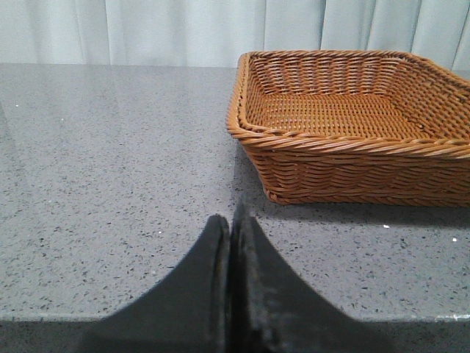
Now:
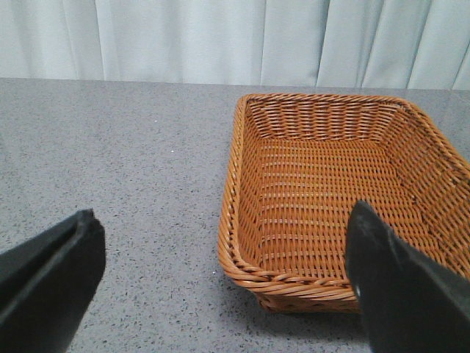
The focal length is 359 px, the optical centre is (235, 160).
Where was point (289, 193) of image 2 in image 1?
[295, 126]
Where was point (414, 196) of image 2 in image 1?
[422, 125]
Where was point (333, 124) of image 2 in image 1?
[337, 80]
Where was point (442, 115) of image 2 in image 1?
hidden
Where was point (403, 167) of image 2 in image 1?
[409, 106]
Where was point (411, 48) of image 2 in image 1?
[409, 30]
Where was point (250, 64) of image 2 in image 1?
[253, 47]
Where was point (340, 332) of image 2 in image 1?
[353, 216]
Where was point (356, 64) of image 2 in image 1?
[356, 45]
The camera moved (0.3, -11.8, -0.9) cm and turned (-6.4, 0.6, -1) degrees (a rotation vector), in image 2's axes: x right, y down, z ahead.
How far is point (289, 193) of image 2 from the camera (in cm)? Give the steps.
In image 1: (295, 126)
Lens distortion: small
With the camera's turn undone = (295, 126) rotated by (6.4, -0.6, 1) degrees = (293, 86)
Shift in y = 86 - 193 = -107 px
Pixels from centre = 86 - 160 = -74 px
Depth = (focal length × move down - pixels from centre × move ahead) / shift = (359 × (-11.8) - (-74) × (-0.9)) / (-107) = (-4236.2 - 66.6) / (-107) = -4302.8 / (-107) = 40.2 cm
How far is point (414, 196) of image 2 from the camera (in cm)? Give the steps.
In image 1: (422, 125)
Lens distortion: small
With the camera's turn undone = (422, 125) rotated by (6.4, -0.6, 1) degrees = (421, 88)
Shift in y = 88 - 196 = -108 px
Pixels from centre = 88 - 160 = -72 px
Depth = (focal length × move down - pixels from centre × move ahead) / shift = (359 × (-11.8) - (-72) × (-0.9)) / (-108) = (-4236.2 - 64.8) / (-108) = -4301 / (-108) = 39.8 cm
